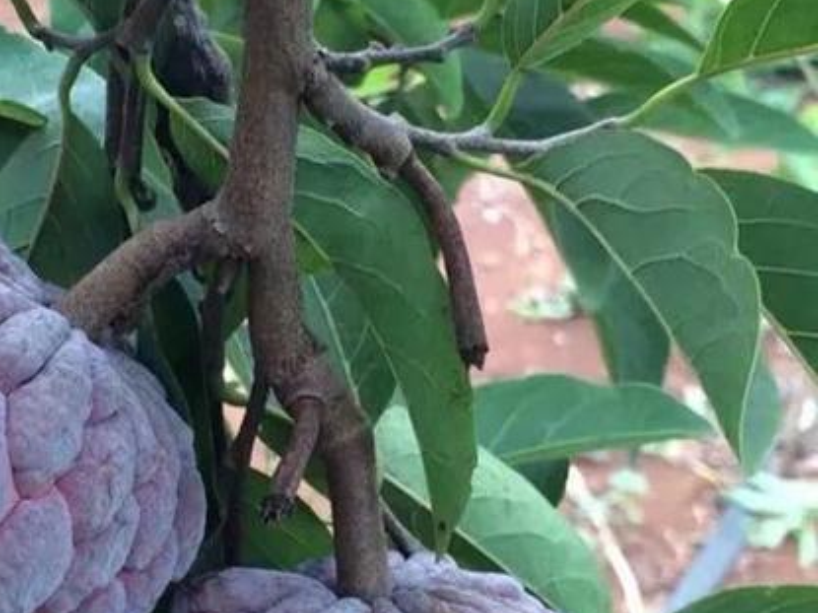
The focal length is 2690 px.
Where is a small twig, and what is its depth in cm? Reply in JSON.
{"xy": [418, 180], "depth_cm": 46.4}
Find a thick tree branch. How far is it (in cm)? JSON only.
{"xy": [142, 271], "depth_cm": 44.9}
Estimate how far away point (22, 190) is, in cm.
50.2
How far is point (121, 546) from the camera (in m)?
0.430
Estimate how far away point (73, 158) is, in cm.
49.9
